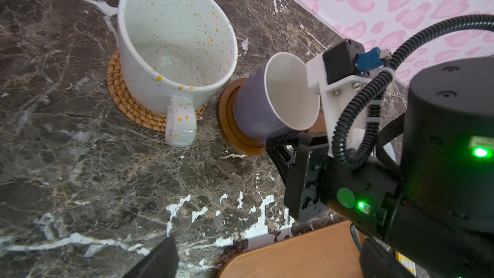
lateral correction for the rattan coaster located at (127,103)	left
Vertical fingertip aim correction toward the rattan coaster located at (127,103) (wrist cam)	up
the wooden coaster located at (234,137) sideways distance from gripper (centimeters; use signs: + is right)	-4
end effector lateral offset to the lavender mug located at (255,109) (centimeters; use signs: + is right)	-1
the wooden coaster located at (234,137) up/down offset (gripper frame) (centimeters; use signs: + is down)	3
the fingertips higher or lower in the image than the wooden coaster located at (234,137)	lower
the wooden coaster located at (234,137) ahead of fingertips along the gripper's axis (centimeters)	18
